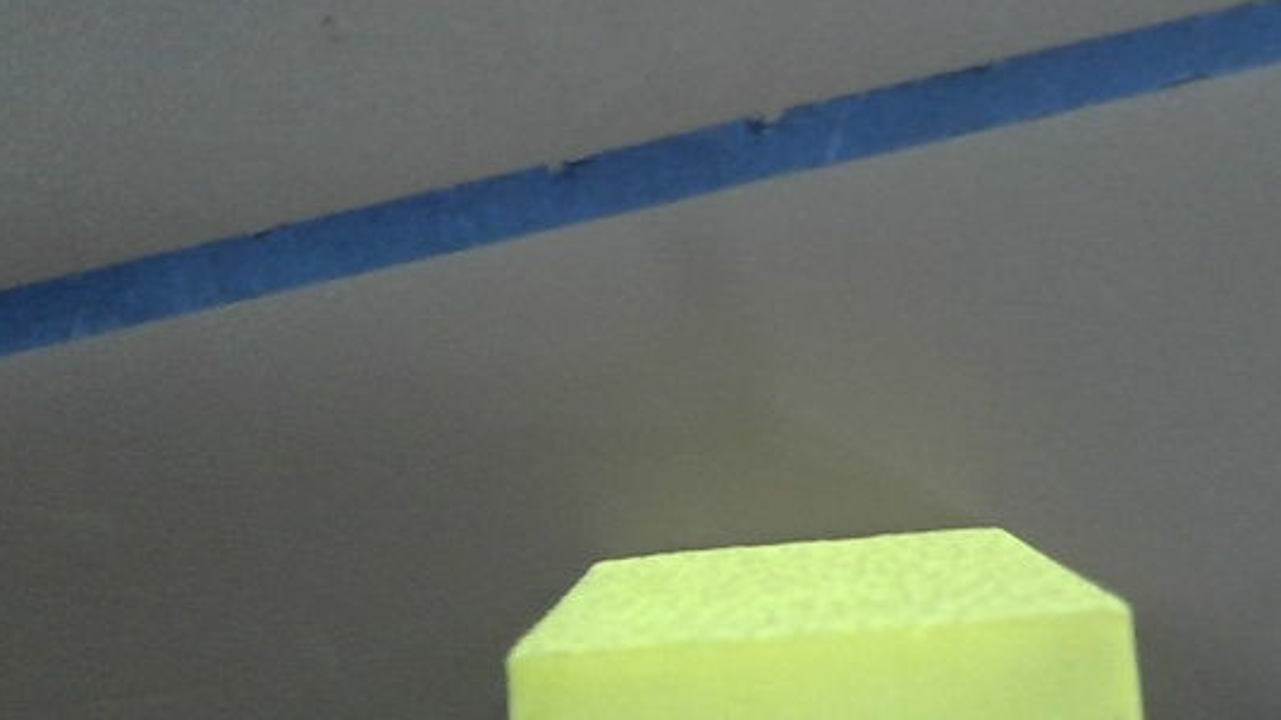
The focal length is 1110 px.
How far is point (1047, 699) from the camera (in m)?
0.102
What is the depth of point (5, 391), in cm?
16.7
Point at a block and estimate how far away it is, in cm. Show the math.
Position in the image: (890, 704)
Opposite edges: (510, 700), (1138, 700)
Apparent size = 1138 - 510 = 628 px
Physical size ≈ 5.8 cm
Depth = focal length · physical size / apparent size = 1110 · 5.8 / 628 = 10.3 cm
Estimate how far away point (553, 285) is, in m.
0.167
